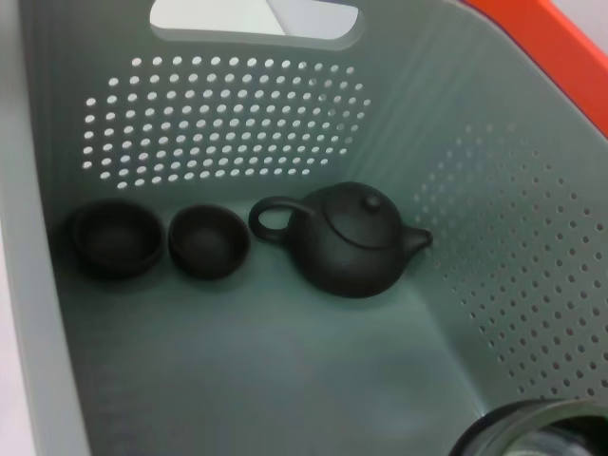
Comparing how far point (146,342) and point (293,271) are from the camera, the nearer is point (146,342).
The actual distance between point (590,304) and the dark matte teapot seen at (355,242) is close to 13.3 centimetres.
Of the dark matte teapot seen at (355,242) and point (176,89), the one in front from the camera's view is point (176,89).
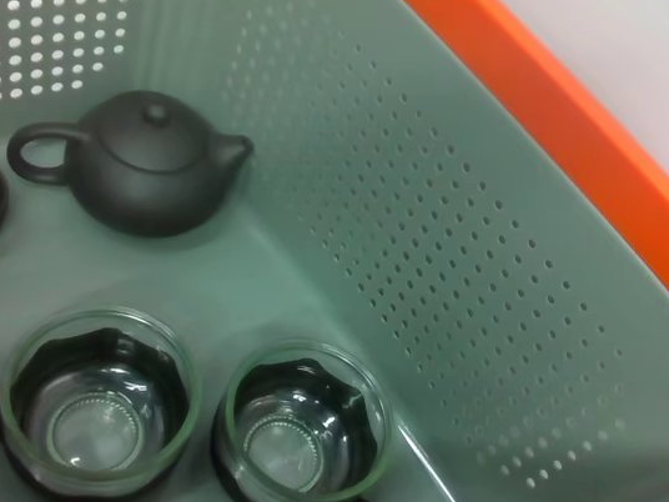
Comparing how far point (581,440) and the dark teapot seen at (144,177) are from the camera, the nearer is point (581,440).
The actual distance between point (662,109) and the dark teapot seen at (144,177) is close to 23.8 centimetres.
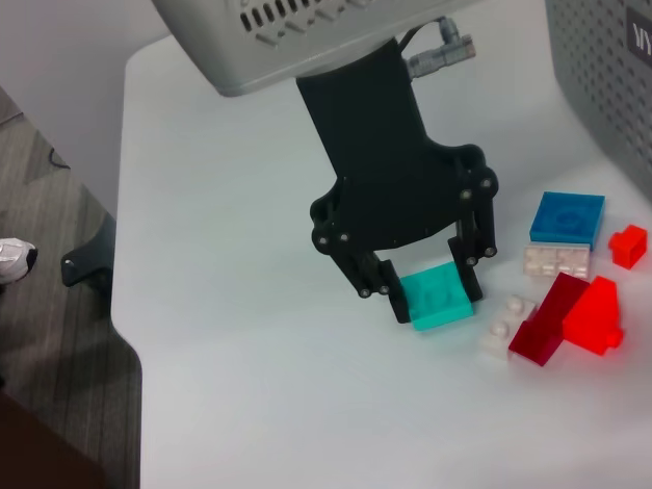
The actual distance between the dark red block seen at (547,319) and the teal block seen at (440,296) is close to 5.5 centimetres.
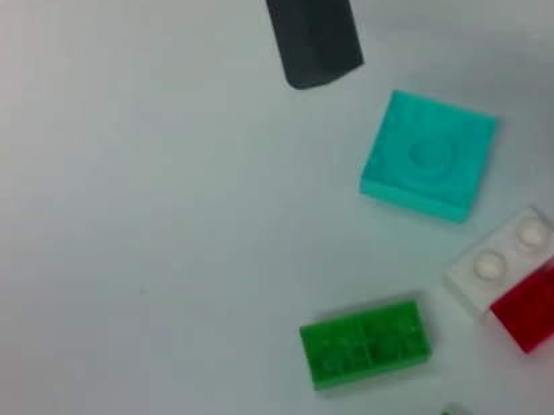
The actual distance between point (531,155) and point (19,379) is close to 15.7 centimetres.
